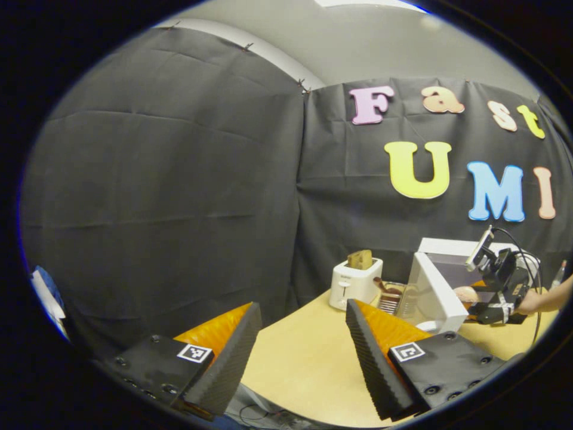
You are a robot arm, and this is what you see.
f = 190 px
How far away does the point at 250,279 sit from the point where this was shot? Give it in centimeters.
82.3

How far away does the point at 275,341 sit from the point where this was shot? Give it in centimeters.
40.9

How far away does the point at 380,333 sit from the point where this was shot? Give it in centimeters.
7.9

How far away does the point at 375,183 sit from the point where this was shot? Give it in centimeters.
88.0

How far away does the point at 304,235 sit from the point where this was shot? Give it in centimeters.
107.1

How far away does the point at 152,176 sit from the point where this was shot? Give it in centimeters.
51.5

